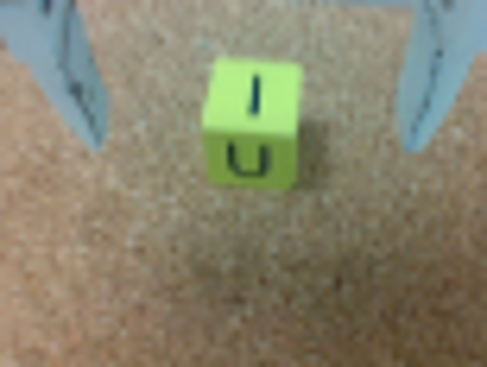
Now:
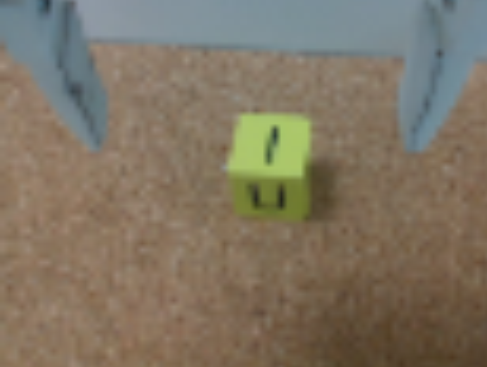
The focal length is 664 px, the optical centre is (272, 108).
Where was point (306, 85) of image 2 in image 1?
[292, 33]
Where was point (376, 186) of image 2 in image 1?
[375, 151]
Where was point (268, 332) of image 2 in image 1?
[248, 324]
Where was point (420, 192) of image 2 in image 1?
[426, 159]
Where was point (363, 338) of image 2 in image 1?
[363, 331]
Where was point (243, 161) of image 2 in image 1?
[220, 117]
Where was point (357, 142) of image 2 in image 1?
[351, 100]
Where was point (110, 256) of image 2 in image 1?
[54, 230]
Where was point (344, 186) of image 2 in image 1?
[338, 150]
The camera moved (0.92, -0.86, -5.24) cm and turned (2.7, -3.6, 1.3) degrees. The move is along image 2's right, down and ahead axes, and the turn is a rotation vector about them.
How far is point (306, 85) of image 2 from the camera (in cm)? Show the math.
Match in image 1: (292, 33)
Lens distortion: small
Corrected for the turn = (292, 33) rotated by (-2.7, 3.6, -1.3) degrees = (332, 63)
Parallax in x = 332 - 306 = 26 px
Pixels from centre = 332 - 272 = 60 px
Depth = (focal length · move right - pixels from centre · move ahead) / parallax = (664 · 0.92 - 60 · (-5.24)) / 26 = (610.88 - (-314.4)) / 26 = 925.28 / 26 = 35.6 cm
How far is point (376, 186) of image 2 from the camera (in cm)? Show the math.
Match in image 1: (375, 151)
Lens distortion: small
Corrected for the turn = (375, 151) rotated by (-2.7, 3.6, -1.3) degrees = (420, 180)
Parallax in x = 420 - 376 = 44 px
Pixels from centre = 420 - 272 = 148 px
Depth = (focal length · move right - pixels from centre · move ahead) / parallax = (664 · 0.92 - 148 · (-5.24)) / 44 = (610.88 - (-775.52)) / 44 = 1386.4 / 44 = 31.5 cm
